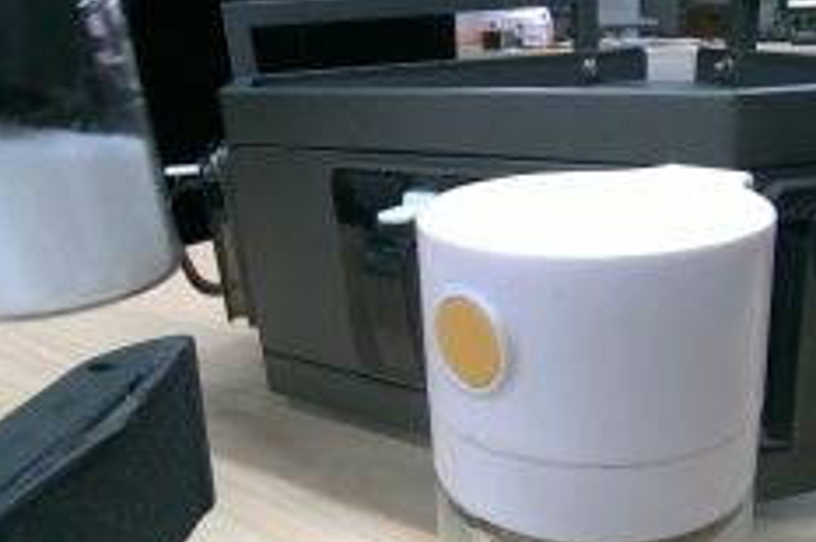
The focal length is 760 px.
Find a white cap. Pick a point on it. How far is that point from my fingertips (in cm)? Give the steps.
Where the fingertips would meet: pixel (563, 352), depth ≈ 11.2 cm
White cap: pixel (593, 267), depth ≈ 11.2 cm
Ahead = object depth - fingertip depth = 11.2 - 11.2 = 0.0 cm
Right of the fingertips ≈ 0.4 cm
Down from the fingertips ≈ -1.2 cm
Distance = √(ahead² + right² + down²) = √(0.0² + 0.4² + (-1.2)²) = 1.3 cm
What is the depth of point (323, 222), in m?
0.336
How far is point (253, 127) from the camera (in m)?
0.338
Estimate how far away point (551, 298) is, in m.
0.115
